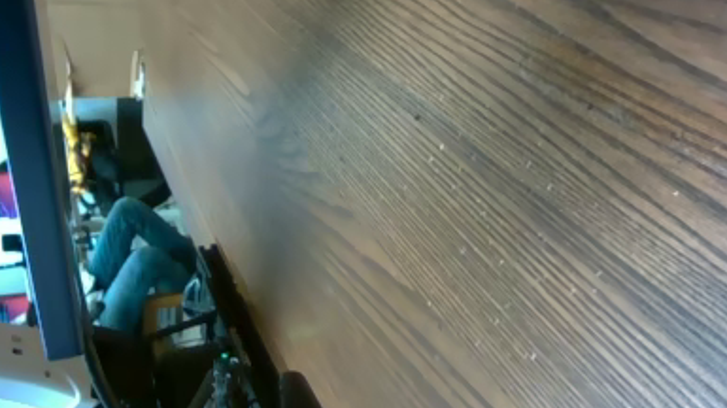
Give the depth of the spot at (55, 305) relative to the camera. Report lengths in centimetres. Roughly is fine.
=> I'd say 11 centimetres.
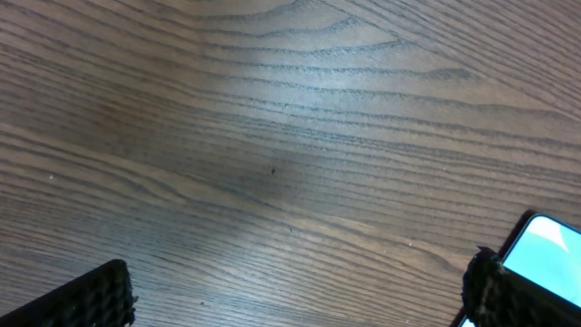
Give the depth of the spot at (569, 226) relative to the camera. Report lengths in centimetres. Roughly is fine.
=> I'd say 25 centimetres.
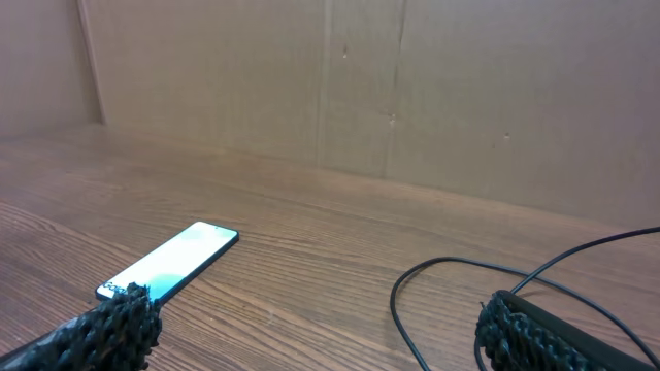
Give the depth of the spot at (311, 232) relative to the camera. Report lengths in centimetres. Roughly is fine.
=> I'd say 47 centimetres.
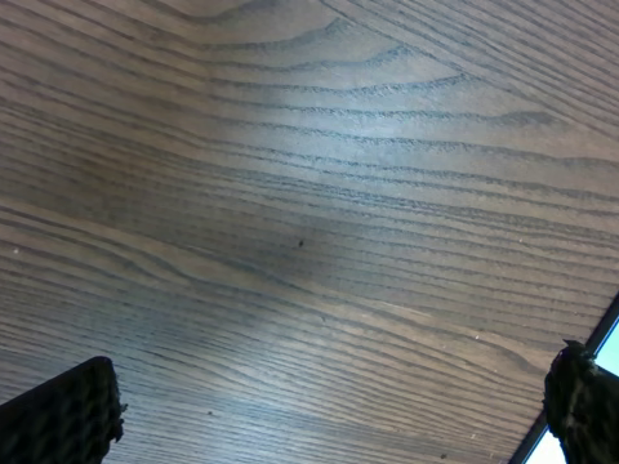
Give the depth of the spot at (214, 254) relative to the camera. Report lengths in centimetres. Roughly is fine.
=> I'd say 20 centimetres.
